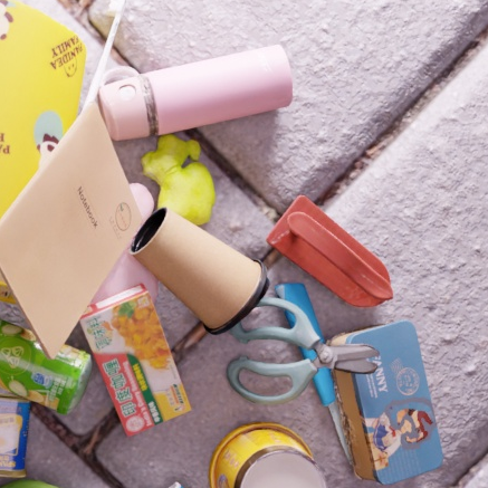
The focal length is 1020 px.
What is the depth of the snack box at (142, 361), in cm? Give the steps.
Opposite edges: (110, 297), (160, 423)
Actual span across the view ≈ 14.4 cm
Span in the image = √((160 − 110)² + (423 − 297)²) = 136 px
Distance = focal length × actual span / span in the image = 1020 × 14.4 / 136 = 108.0 cm
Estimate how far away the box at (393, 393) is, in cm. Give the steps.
Opposite edges: (369, 327), (403, 480)
Actual span across the view ≈ 17.0 cm
Span in the image = √((403 − 369)² + (480 − 327)²) = 157 px
Distance = focal length × actual span / span in the image = 1020 × 17.0 / 157 = 110.4 cm
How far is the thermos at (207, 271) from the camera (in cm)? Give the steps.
Opposite edges: (152, 214), (249, 313)
Actual span across the view ≈ 14.5 cm
Span in the image = √((249 − 152)² + (313 − 214)²) = 139 px
Distance = focal length × actual span / span in the image = 1020 × 14.5 / 139 = 106.4 cm
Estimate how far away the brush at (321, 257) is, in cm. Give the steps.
Opposite edges: (283, 214), (387, 300)
Actual span across the view ≈ 14.5 cm
Span in the image = √((387 − 283)² + (300 − 214)²) = 135 px
Distance = focal length × actual span / span in the image = 1020 × 14.5 / 135 = 109.6 cm
